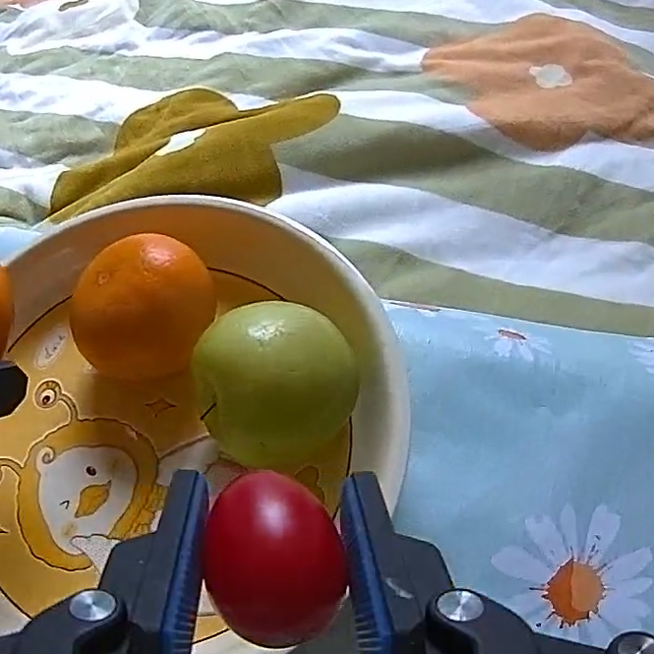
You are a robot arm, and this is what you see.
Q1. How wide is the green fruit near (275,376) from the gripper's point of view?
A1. Somewhere near 52 millimetres.

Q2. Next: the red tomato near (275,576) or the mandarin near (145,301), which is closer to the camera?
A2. That would be the red tomato.

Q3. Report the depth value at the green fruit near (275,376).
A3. Its depth is about 182 millimetres.

